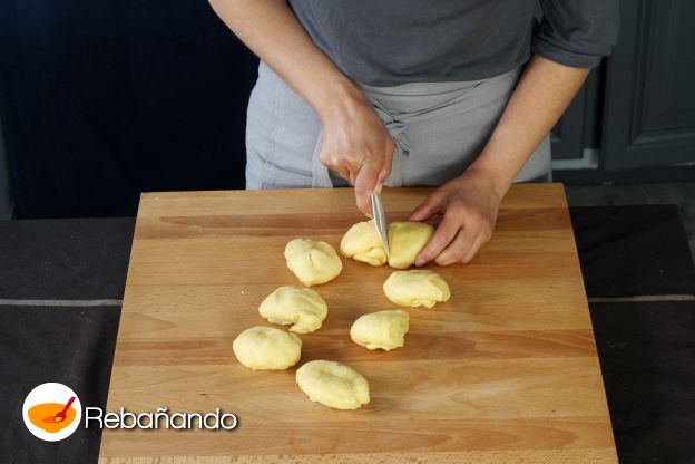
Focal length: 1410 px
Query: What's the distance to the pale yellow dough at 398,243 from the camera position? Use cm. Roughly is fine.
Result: Approximately 175 centimeters
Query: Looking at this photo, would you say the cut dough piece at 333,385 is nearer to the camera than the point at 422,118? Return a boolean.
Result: True
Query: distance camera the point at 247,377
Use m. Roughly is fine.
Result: Approximately 1.61 meters
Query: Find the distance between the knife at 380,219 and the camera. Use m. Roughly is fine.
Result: Approximately 1.72 meters
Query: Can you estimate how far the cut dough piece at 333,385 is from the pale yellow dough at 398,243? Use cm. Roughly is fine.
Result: Approximately 26 centimeters
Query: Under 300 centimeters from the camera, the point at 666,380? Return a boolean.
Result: True
